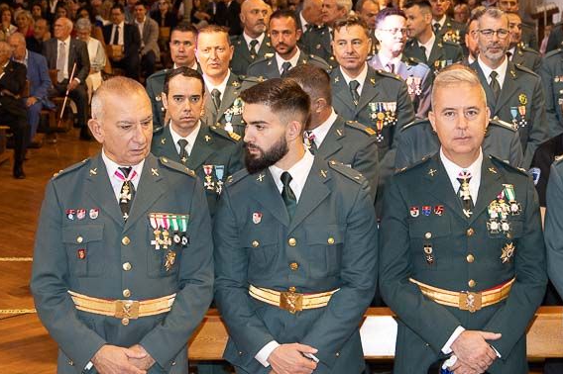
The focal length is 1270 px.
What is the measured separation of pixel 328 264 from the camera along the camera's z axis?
3.88m

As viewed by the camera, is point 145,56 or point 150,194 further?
point 145,56

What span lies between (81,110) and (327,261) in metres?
11.0

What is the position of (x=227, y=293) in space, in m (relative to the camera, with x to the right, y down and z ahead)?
(-0.16, 0.32, 3.92)

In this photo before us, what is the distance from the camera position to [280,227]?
3878 mm

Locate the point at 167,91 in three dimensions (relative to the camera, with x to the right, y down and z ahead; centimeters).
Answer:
(-48, -41, 544)

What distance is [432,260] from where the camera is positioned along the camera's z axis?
3911 mm

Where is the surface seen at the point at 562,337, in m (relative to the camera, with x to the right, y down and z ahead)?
(0.96, 0.52, 4.32)

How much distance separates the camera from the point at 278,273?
153 inches

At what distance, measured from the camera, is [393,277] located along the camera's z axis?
12.9 feet

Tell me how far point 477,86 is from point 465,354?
2.64 ft

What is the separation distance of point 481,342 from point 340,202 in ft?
1.97

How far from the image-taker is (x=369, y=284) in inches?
153

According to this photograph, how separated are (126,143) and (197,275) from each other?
46 cm

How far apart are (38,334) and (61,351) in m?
3.22

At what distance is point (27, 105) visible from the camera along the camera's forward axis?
1240 centimetres

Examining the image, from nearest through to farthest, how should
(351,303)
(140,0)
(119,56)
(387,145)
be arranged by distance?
(351,303) → (387,145) → (119,56) → (140,0)

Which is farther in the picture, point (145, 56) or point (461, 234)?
point (145, 56)

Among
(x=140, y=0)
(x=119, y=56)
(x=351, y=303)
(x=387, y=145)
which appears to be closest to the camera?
(x=351, y=303)

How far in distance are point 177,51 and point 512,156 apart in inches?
75.1

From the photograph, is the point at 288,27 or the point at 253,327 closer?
the point at 253,327

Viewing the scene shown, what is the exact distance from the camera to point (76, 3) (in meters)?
18.5

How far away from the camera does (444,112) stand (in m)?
3.84
